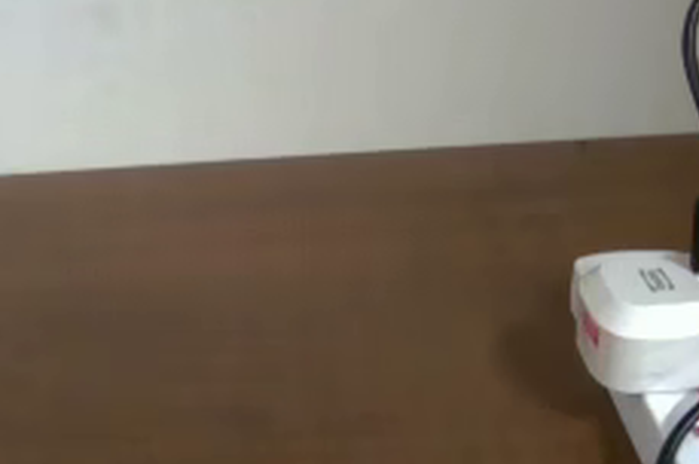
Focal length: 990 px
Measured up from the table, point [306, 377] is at 0.0 cm.
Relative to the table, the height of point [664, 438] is 2.4 cm.
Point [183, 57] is 7.0 cm above the table.
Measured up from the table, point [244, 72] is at 5.7 cm.
